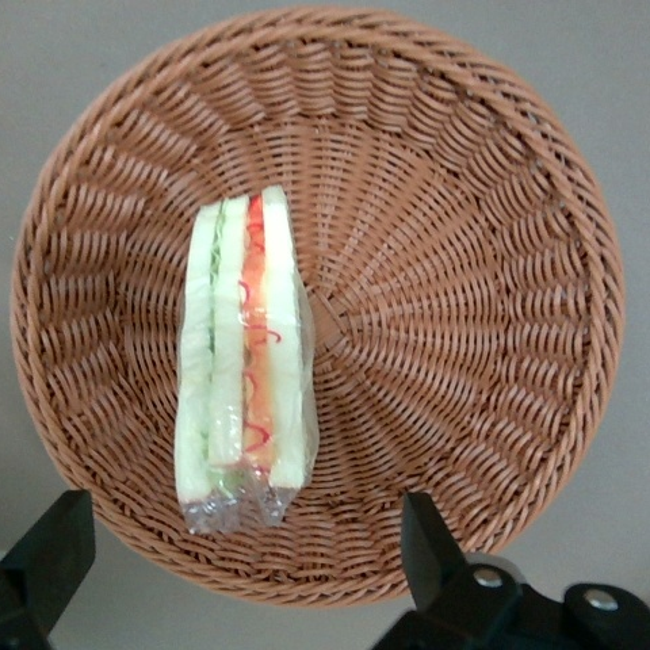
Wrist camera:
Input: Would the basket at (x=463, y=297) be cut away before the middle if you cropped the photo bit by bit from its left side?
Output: no
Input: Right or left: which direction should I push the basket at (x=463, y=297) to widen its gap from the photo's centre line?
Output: right
